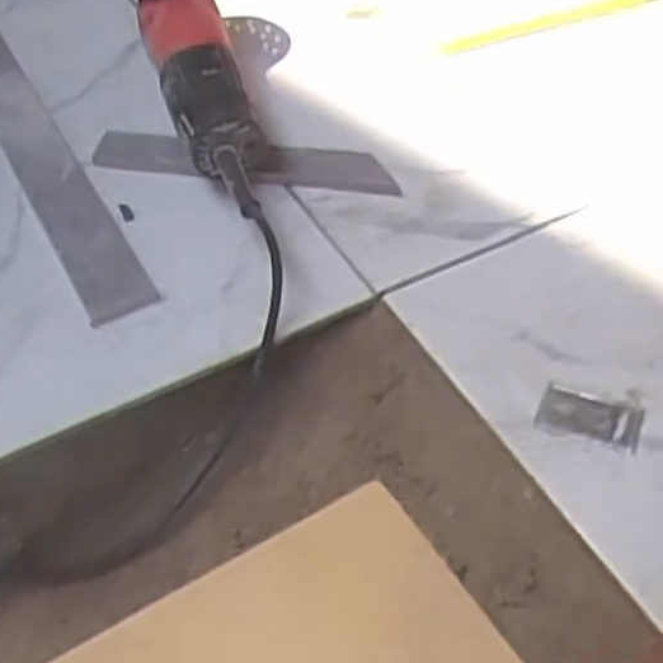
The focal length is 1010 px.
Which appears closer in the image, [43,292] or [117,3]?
[43,292]

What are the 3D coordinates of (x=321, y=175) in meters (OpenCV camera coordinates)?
(-0.007, -0.115, 0.748)

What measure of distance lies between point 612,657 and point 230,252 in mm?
357

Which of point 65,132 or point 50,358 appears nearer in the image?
point 50,358

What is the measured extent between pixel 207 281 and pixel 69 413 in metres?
0.131

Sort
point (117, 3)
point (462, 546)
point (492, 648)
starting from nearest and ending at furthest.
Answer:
point (492, 648) → point (462, 546) → point (117, 3)

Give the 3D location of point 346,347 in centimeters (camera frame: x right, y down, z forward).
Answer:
(0.9, 1.0, 66.4)

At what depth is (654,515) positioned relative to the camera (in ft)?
1.821

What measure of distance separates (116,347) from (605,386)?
0.999 feet

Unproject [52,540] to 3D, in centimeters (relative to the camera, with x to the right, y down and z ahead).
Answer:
(-18.3, 13.7, 66.8)

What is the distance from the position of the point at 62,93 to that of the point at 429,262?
363 mm

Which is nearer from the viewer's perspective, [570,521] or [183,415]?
[570,521]

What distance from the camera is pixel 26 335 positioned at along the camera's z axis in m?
0.662

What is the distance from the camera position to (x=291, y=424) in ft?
2.173

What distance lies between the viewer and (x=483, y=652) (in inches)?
20.35

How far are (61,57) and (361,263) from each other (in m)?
0.365

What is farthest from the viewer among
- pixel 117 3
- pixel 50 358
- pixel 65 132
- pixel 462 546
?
pixel 117 3

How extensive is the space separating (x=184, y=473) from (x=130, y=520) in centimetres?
5.0

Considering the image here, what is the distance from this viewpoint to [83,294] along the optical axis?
26.43 inches

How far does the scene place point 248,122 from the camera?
0.695 metres

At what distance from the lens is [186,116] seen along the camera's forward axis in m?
0.705

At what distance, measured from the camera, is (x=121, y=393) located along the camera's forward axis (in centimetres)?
62.5

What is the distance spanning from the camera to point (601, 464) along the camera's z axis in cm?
57.5
